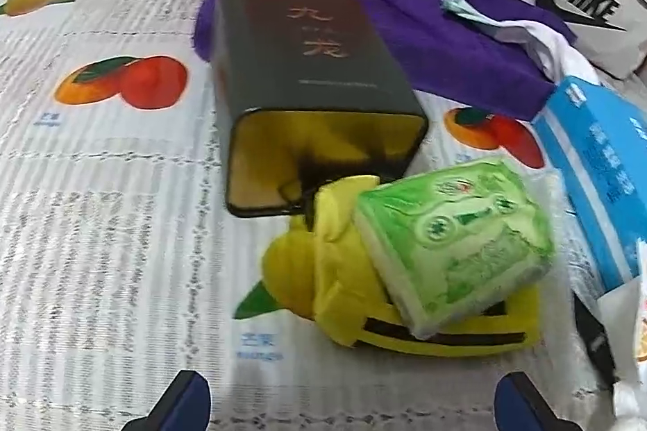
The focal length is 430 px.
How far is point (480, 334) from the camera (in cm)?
16.4
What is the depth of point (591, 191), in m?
0.242
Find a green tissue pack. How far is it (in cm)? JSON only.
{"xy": [454, 240], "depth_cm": 14.0}
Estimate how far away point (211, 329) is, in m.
0.152
